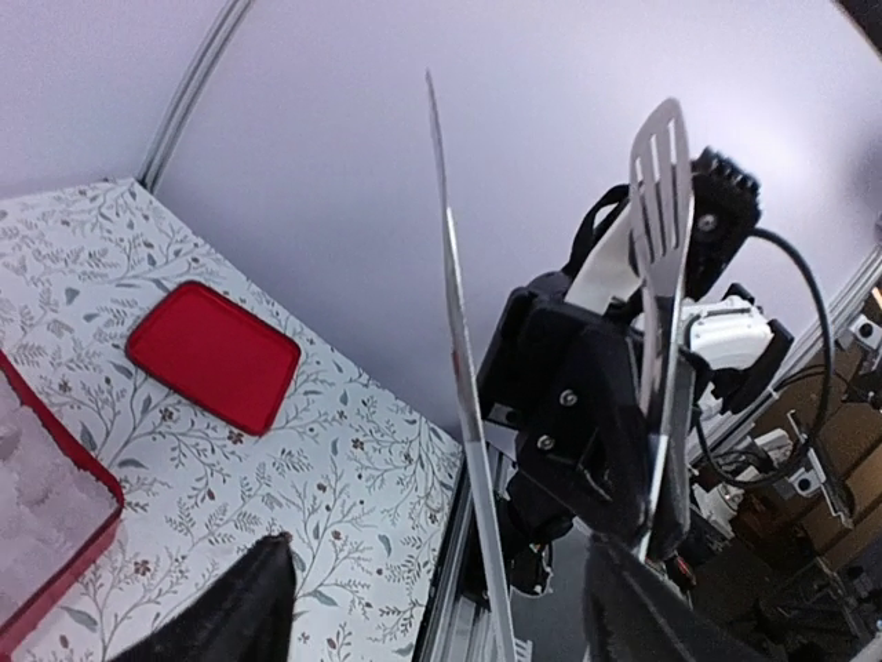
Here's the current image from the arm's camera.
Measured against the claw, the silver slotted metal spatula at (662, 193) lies right.
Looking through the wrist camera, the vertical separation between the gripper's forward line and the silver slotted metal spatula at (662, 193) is 6.5 centimeters up.
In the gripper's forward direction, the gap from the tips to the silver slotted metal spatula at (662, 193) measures 8.8 centimeters.
